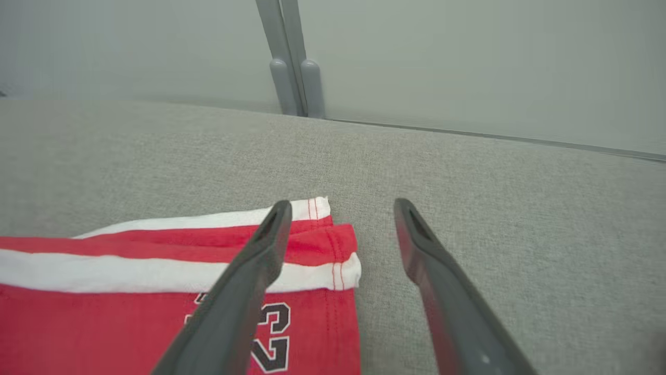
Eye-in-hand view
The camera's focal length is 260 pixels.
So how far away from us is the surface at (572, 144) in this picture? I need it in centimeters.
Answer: 56.8 cm
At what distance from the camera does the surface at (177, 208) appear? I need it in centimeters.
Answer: 20.9 cm
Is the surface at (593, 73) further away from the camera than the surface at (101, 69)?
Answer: No
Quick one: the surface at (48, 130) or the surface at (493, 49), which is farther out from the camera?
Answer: The surface at (493, 49)
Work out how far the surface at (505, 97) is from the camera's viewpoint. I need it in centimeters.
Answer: 51.3 cm
